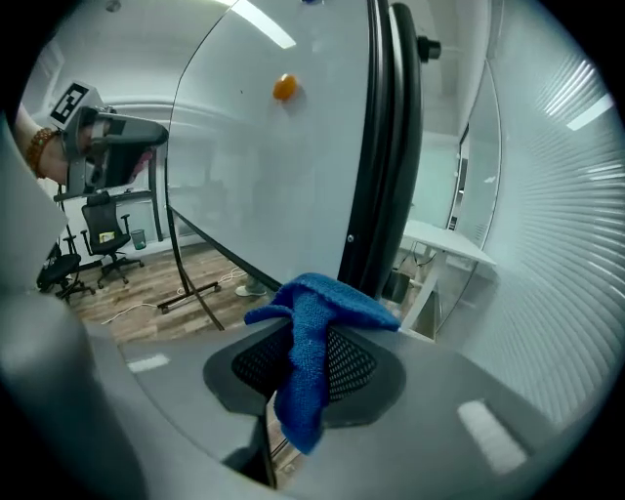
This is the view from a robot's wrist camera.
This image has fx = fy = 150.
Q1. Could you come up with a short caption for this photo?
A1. A gripper holds a blue cloth near a whiteboard in an office.

Q2. At what distance from the camera does the blue cloth at [317, 303] appear? In m, please. No need to be exact. Use a full sentence.
A2. From the lens, the blue cloth at [317, 303] is about 0.10 m away.

Q3. What's the distance to the spot at [300, 268] from the camera position? In m, please. No need to be exact. Use a full sentence.
A3. In this image, the depth of the spot at [300, 268] is roughly 0.16 m.

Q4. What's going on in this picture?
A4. A wide-angle view shows a gripper pinching a blue cloth in front of a whiteboard, with another gripper-like device at the left, office chairs behind it and a white table at the right.

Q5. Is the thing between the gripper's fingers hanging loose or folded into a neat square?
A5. Hanging loose

